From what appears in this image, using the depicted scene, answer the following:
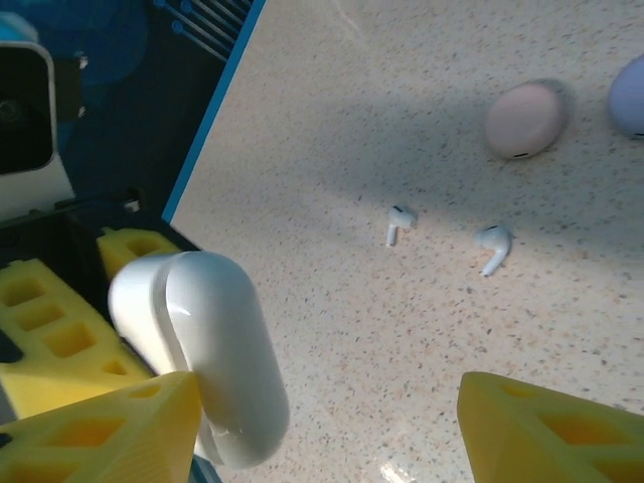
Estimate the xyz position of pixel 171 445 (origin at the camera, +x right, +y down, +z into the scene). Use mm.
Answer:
(-30, 39, 77)

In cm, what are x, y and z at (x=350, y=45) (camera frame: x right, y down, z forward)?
(3.0, -22.3, 43.8)

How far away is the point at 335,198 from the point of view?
1.242ft

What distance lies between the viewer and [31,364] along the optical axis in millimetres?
94

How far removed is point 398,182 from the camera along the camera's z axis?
329 mm

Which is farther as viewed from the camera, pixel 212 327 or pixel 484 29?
pixel 484 29

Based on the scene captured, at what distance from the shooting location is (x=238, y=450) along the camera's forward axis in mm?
96

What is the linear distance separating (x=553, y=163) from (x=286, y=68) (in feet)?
1.278

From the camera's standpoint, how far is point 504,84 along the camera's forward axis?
286mm

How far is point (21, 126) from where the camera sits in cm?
11.8

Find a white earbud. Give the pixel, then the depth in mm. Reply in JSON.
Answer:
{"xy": [400, 223], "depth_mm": 303}

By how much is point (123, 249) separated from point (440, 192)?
23.0 centimetres

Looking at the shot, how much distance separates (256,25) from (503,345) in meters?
0.633

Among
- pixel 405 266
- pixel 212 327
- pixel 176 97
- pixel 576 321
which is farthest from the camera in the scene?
pixel 176 97

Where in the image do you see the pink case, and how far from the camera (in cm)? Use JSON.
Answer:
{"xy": [525, 118], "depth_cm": 24.6}

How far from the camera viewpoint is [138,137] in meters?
0.659

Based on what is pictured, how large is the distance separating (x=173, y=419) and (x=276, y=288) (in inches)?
12.75

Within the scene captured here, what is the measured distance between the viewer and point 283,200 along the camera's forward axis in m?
0.439
